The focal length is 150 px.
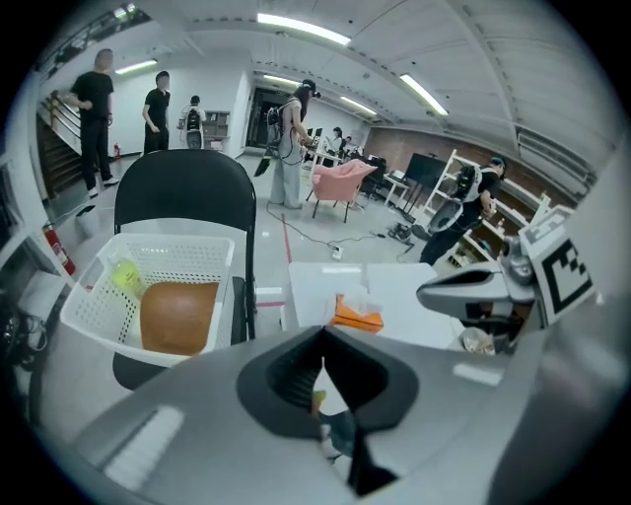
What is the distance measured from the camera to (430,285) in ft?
0.53

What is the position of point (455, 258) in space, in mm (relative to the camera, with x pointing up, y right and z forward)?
(-145, 2533, 2234)

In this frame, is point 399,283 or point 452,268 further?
point 452,268

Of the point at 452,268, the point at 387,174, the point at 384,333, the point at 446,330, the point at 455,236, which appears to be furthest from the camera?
the point at 387,174

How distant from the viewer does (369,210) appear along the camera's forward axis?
2.99 m

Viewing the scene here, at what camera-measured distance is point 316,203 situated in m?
1.90

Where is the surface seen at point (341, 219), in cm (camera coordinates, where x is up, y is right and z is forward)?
(47.2, 31.4, 216.0)

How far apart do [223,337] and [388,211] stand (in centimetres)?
396.4

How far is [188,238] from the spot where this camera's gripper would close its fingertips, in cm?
34.7

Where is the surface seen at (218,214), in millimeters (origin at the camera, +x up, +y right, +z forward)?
(93, -257, 326)

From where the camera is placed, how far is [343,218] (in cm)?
219.9

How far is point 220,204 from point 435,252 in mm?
2091

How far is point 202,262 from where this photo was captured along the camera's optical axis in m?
0.31

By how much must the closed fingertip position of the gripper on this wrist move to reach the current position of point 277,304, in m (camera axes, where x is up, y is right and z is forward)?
(-0.275, -0.273, 0.760)

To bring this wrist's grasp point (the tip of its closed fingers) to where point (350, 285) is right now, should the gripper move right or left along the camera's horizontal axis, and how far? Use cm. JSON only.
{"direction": "right", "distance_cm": 11.0}

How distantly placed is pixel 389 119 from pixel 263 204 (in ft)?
18.35

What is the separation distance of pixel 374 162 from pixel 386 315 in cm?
444.9

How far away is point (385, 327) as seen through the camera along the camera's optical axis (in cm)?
45.5

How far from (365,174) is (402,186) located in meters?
2.77

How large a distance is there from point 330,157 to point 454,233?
2.65 m

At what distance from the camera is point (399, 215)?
3.56 m

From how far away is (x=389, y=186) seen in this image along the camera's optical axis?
417.3cm

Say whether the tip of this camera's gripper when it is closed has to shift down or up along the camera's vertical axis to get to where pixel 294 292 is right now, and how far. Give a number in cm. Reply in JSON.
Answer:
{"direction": "down", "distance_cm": 8.0}

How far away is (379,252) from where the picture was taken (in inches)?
67.71

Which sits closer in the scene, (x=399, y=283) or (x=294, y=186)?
(x=399, y=283)

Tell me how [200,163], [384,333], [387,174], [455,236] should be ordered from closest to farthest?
[200,163] → [384,333] → [455,236] → [387,174]

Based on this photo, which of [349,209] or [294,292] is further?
[349,209]
